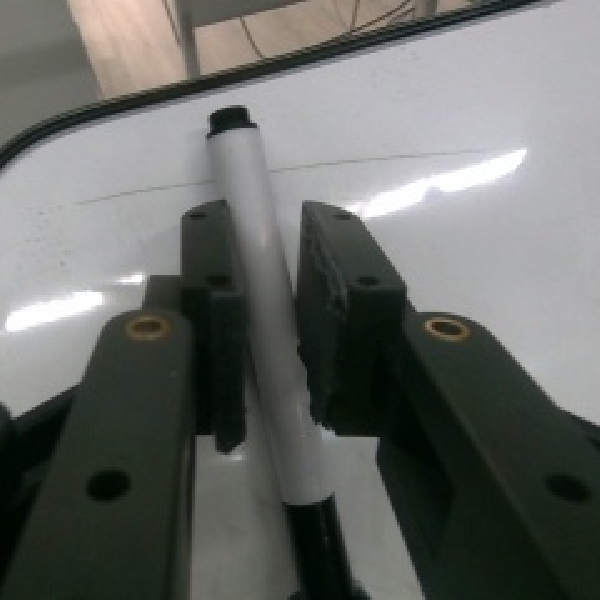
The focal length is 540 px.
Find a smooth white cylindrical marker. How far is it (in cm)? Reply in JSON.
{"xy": [236, 141], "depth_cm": 9.5}
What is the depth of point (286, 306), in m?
0.098
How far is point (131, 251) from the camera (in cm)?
10.7
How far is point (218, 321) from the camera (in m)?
0.078
